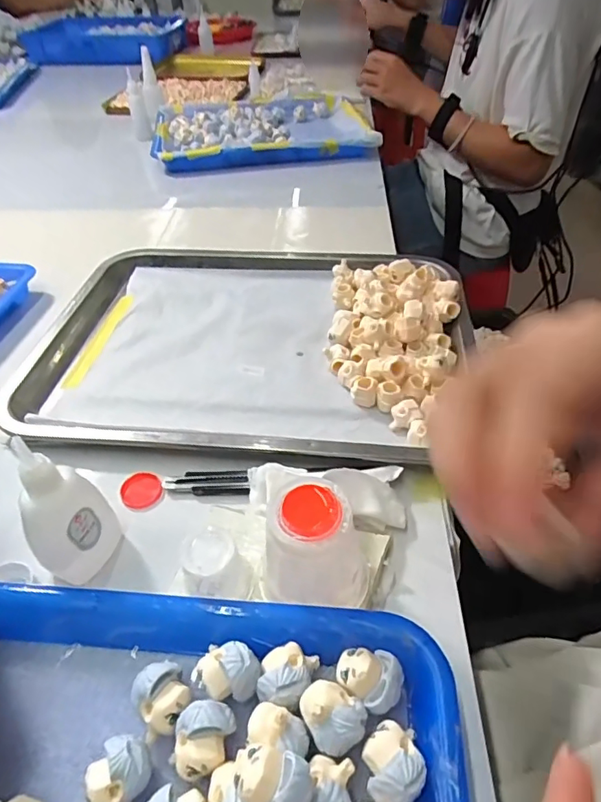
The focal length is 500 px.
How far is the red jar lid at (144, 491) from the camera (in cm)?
32.4
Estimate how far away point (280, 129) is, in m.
0.78
